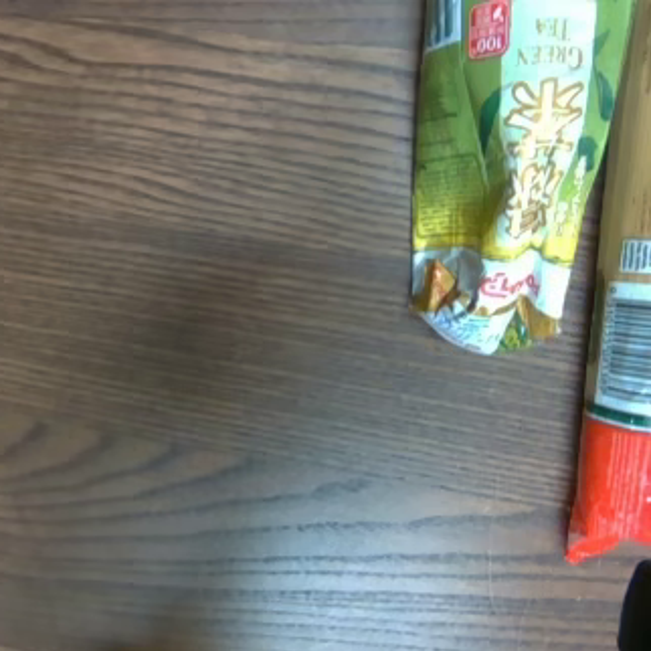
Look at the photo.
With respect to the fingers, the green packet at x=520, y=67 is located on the right.
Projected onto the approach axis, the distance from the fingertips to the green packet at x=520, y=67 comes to 14 centimetres.
